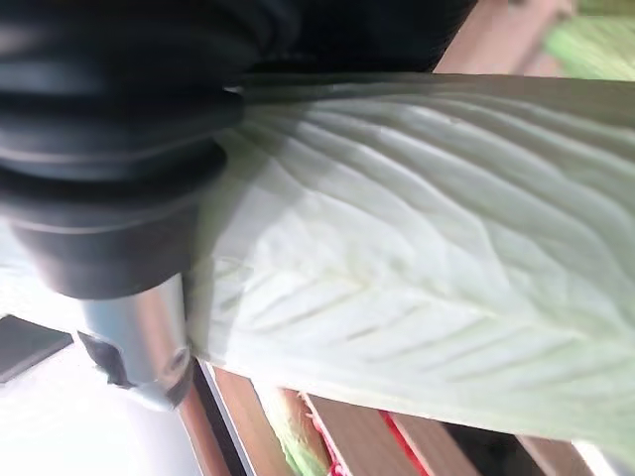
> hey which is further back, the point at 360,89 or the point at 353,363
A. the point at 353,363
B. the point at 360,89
A
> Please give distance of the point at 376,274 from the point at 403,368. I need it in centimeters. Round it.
3 centimeters
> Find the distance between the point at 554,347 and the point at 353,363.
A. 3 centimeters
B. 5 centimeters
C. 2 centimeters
B
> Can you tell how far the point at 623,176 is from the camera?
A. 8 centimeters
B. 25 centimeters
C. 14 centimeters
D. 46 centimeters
A
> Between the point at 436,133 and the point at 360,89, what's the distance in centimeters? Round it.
3 centimeters
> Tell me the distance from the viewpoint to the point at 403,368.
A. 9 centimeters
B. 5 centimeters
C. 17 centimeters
A
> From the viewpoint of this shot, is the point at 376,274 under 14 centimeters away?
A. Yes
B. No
A
